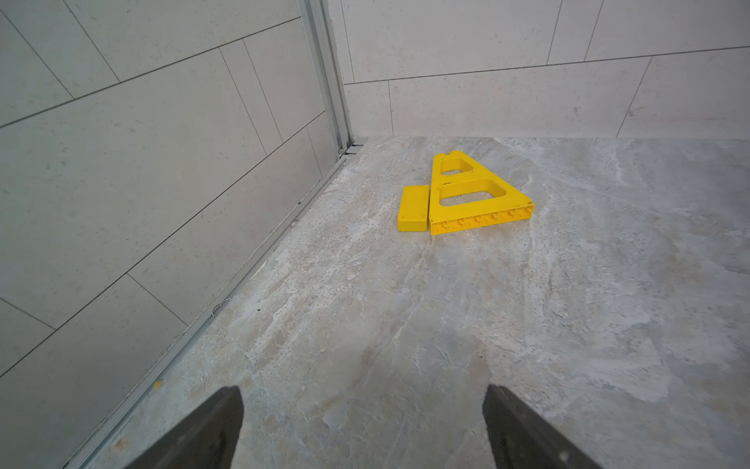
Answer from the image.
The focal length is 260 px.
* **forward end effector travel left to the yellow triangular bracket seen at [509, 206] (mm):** 172
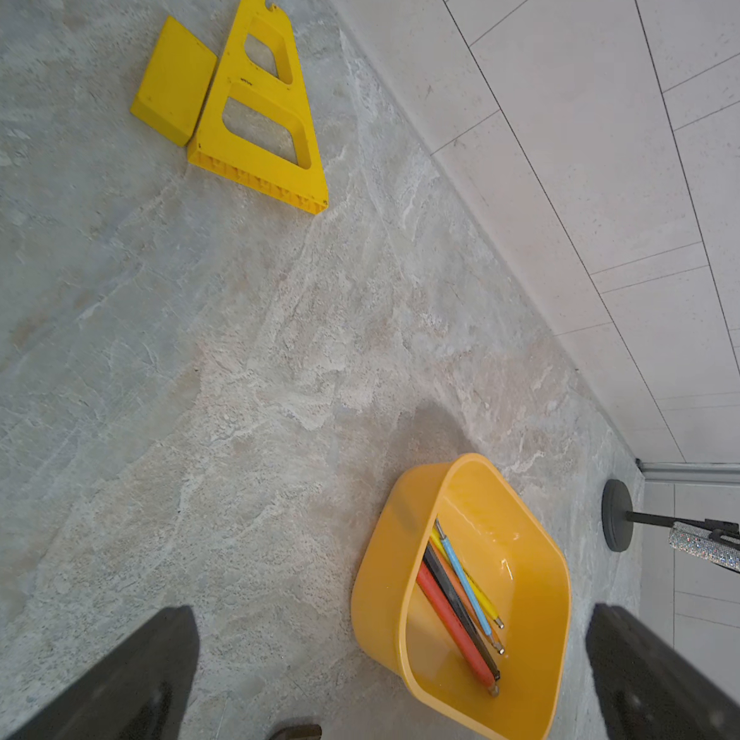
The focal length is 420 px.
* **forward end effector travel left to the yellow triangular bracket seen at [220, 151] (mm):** 224
